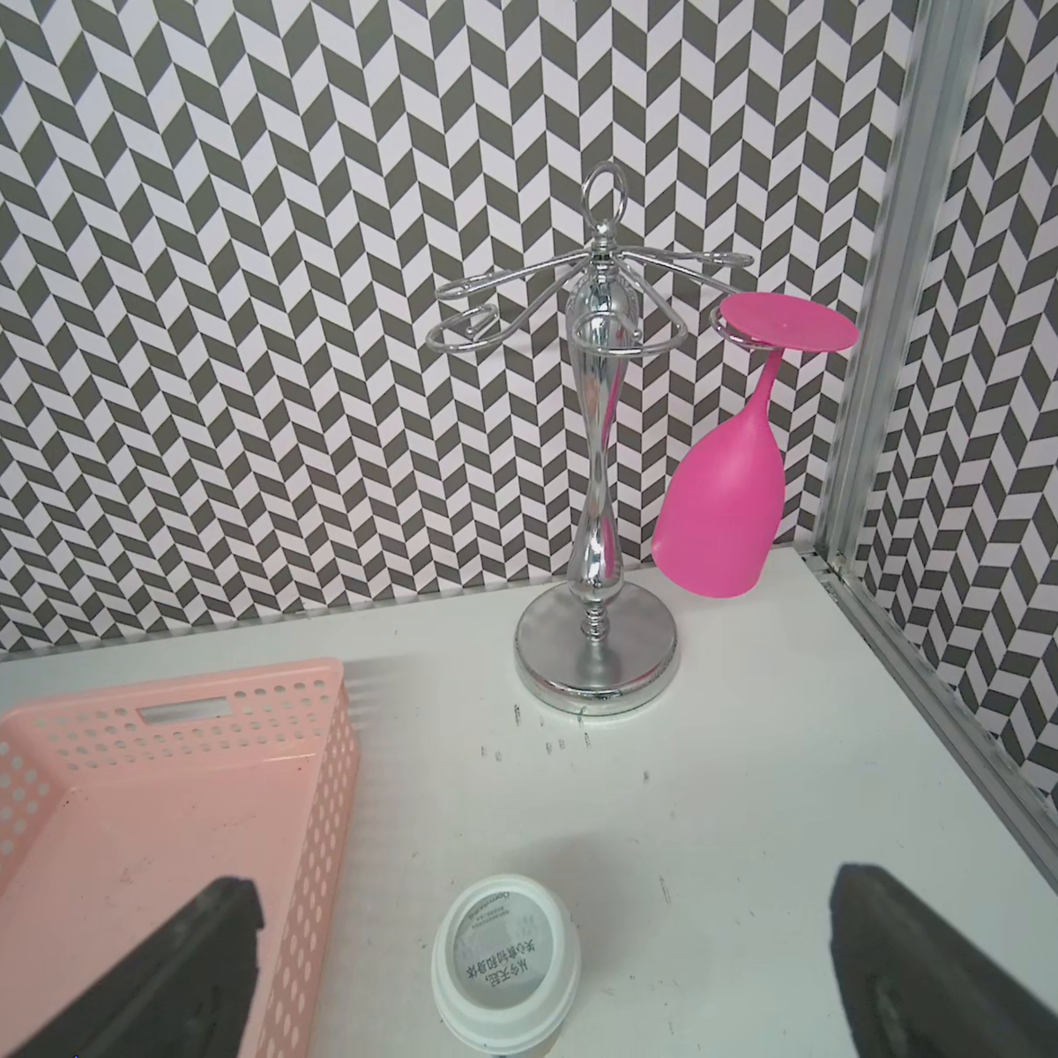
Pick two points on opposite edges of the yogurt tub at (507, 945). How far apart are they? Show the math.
Actual span ≈ 7.2 cm
Edges: (431, 966), (579, 966)
Apparent span = 579 − 431 = 148 px
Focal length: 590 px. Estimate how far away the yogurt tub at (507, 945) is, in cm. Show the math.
Distance from the camera = focal length × actual span ÷ apparent span = 590 × 7.2 ÷ 148 = 28.7 cm
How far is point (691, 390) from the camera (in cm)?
53.8
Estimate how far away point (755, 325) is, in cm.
32.4
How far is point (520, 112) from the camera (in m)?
0.421
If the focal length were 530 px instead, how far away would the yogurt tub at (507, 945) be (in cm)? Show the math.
Distance from the camera = focal length × actual span ÷ apparent span = 530 × 7.2 ÷ 148 = 25.8 cm
